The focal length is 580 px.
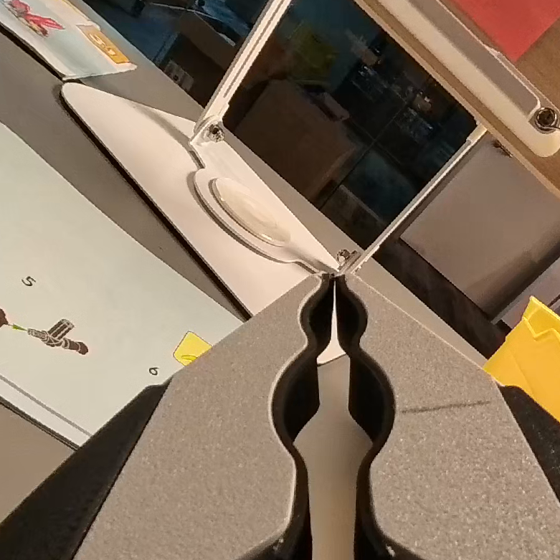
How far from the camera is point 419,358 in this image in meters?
0.100

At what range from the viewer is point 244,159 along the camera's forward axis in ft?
1.661

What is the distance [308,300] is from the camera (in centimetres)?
12.1

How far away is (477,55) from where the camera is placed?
29.3cm

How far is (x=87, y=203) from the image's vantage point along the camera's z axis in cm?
27.9

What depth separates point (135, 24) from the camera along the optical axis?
3.603 meters

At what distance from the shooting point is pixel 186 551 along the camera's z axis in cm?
6.8
